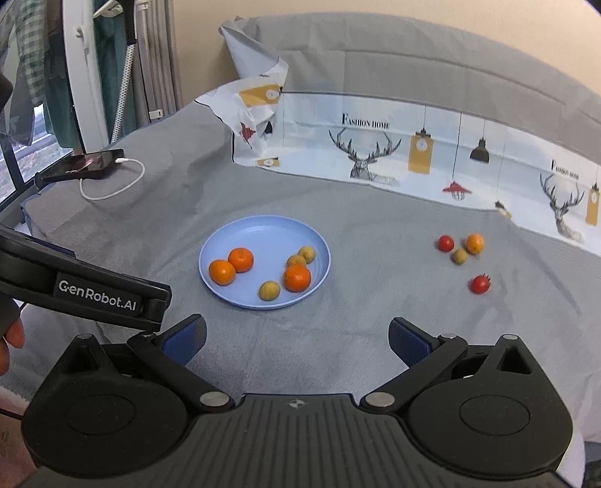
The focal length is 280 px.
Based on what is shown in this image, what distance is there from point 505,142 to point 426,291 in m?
0.51

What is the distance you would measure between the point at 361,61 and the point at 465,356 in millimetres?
736

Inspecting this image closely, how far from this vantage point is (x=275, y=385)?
0.29 meters

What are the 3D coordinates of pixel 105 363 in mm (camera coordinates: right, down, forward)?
(-57, 33, 64)

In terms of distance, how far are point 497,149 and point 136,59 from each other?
1096 millimetres

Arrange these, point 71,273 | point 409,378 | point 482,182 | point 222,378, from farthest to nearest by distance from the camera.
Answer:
point 482,182
point 222,378
point 71,273
point 409,378

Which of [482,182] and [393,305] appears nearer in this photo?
[393,305]

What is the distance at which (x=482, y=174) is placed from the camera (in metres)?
0.61

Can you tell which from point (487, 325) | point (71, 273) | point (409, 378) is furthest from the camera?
point (487, 325)

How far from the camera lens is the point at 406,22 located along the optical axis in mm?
497

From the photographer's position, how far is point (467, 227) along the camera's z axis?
512mm

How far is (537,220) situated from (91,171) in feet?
3.17

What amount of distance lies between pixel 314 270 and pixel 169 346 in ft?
1.07

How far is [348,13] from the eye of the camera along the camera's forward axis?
53.3 cm

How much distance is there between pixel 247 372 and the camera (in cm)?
29.9

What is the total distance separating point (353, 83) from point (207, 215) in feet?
1.61

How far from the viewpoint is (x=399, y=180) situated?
649 millimetres

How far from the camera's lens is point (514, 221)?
0.54 metres

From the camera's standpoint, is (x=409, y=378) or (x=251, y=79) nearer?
(x=409, y=378)

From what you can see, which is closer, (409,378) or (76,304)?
(409,378)

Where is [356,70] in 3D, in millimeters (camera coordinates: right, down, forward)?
(149, -466, 600)

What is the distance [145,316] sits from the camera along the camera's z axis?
0.12 metres

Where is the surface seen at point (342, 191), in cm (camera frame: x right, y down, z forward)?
(9.5, -13.2, 59.8)
